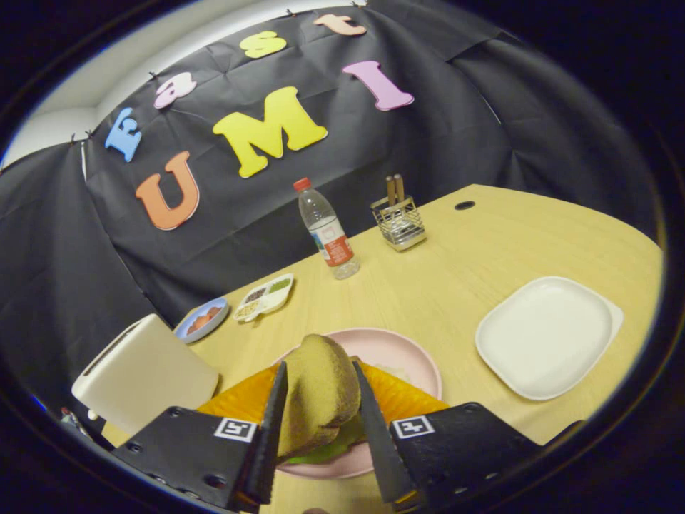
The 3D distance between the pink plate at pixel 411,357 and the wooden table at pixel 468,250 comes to 259 mm.
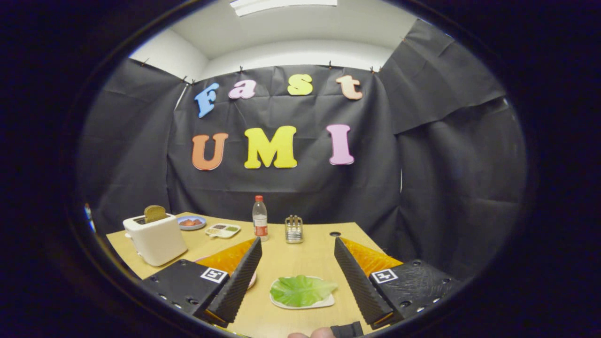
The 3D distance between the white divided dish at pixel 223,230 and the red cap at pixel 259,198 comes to 308 mm.
